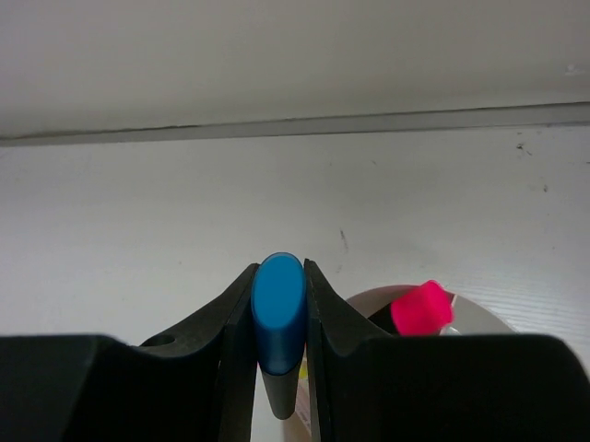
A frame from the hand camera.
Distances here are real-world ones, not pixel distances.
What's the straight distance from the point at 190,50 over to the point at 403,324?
Looks like 0.329 metres.

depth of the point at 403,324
I'd say 0.210 metres.

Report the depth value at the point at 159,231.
Estimated at 0.430 metres.

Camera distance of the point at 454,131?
Its depth is about 0.353 metres.

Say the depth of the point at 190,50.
Approximately 0.367 metres.

